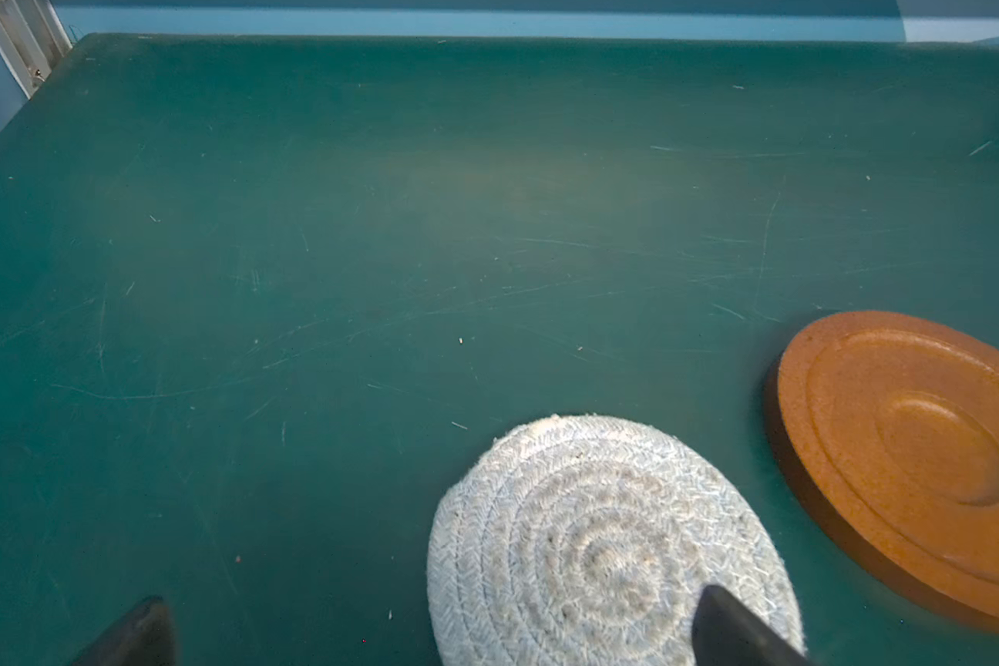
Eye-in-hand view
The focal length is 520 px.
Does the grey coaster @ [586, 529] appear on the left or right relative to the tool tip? Right.
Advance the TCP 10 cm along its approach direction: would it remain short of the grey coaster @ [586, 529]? No.
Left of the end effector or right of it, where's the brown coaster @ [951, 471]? Right.
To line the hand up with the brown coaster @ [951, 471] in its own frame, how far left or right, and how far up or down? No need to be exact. Right: 18 cm; down: 3 cm.
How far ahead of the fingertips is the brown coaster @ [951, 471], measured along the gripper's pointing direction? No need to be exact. 7 cm.
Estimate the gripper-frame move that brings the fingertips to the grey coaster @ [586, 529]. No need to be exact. Right: 5 cm; down: 4 cm; forward: 6 cm.
